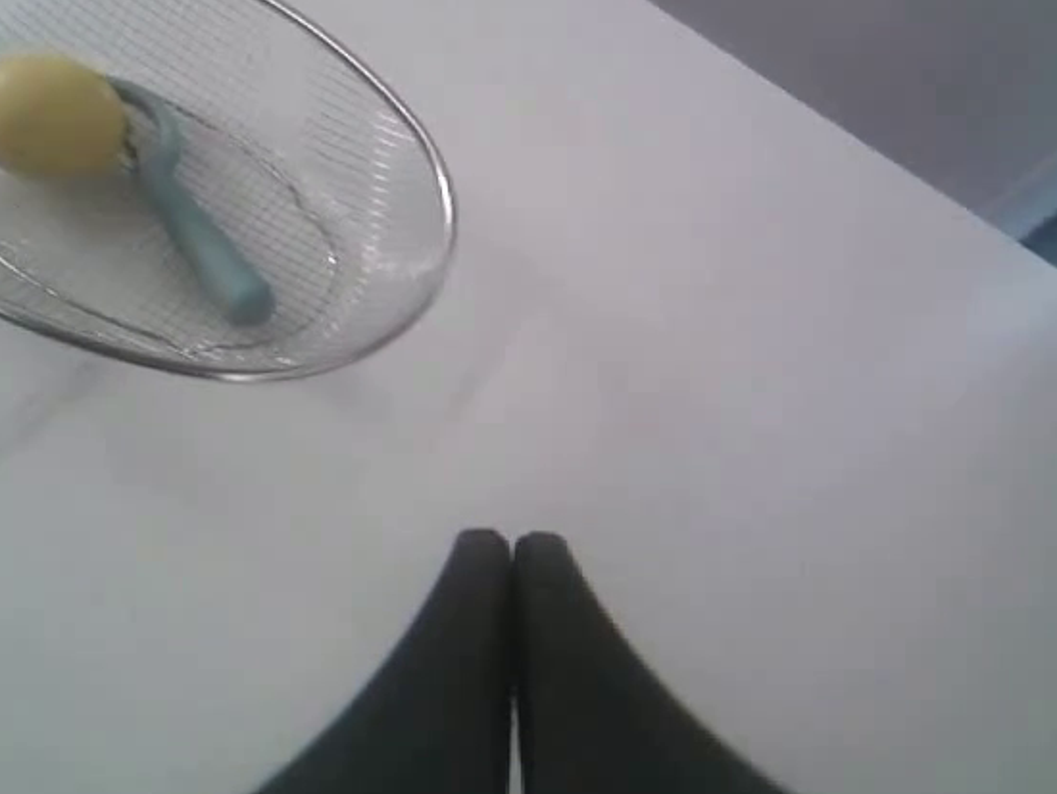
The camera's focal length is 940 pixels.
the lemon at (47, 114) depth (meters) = 0.406
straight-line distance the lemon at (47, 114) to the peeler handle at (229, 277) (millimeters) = 100
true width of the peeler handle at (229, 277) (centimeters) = 2.1
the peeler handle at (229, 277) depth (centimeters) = 42.2
